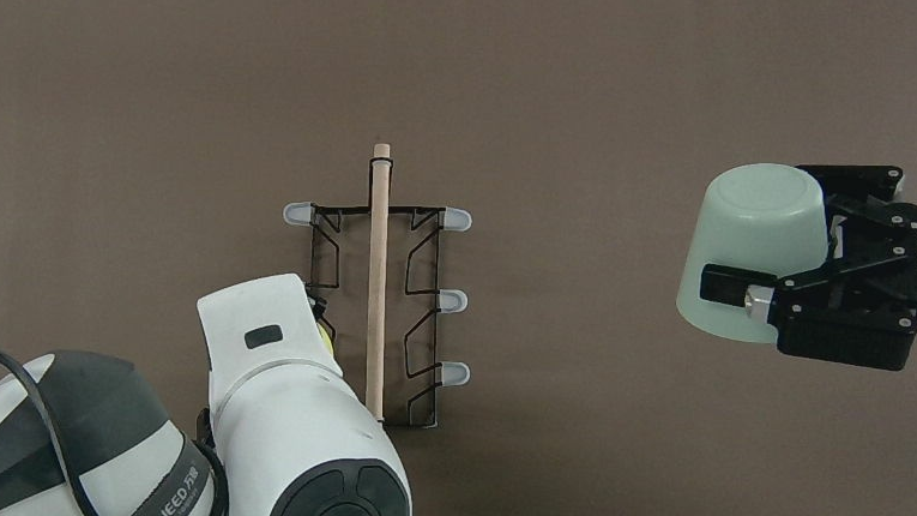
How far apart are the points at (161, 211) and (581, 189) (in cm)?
45.0
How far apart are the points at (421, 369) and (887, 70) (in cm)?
59.9
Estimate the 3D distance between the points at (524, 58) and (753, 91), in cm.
24.9
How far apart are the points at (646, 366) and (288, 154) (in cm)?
43.8
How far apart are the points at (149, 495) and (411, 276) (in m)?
0.520
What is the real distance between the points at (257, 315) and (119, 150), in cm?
48.1
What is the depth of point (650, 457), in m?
0.841
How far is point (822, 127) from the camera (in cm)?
88.1
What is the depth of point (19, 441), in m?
0.347
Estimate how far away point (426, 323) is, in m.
0.847
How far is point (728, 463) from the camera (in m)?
0.842
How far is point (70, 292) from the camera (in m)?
0.860
